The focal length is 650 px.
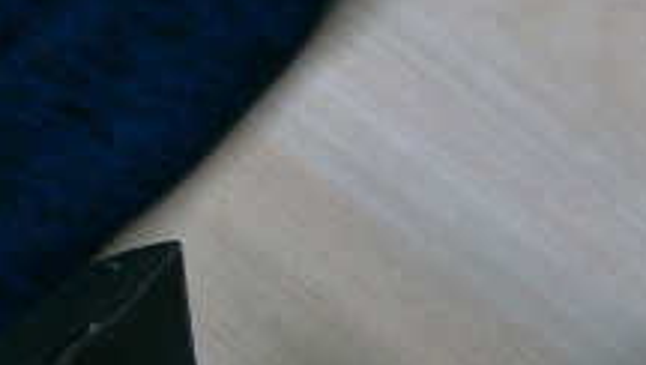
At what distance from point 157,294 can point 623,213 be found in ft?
0.283

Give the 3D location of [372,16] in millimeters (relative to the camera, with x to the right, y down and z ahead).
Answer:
(11, -36, 145)

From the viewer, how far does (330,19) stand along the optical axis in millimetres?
147

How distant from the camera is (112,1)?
13.9cm

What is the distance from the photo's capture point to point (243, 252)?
12.8cm

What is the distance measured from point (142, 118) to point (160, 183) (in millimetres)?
13

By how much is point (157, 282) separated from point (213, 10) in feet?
0.236

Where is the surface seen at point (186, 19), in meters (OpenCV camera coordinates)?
(-0.026, -0.032, 0.136)

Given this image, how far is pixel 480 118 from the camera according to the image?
131 millimetres

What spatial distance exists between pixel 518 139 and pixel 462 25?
0.098ft

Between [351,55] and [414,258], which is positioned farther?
[351,55]

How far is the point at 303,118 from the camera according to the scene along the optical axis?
0.138m

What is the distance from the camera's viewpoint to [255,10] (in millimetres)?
136

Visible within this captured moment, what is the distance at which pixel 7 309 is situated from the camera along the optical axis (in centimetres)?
12.1

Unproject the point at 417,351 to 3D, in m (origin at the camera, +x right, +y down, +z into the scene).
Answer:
(0.017, 0.031, 0.115)

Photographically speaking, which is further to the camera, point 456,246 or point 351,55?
point 351,55

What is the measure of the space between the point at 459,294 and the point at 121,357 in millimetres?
65

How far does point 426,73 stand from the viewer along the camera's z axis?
138 millimetres

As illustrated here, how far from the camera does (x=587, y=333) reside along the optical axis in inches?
4.36

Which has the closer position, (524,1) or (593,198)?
(593,198)

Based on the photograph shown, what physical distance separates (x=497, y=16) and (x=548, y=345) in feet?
0.236
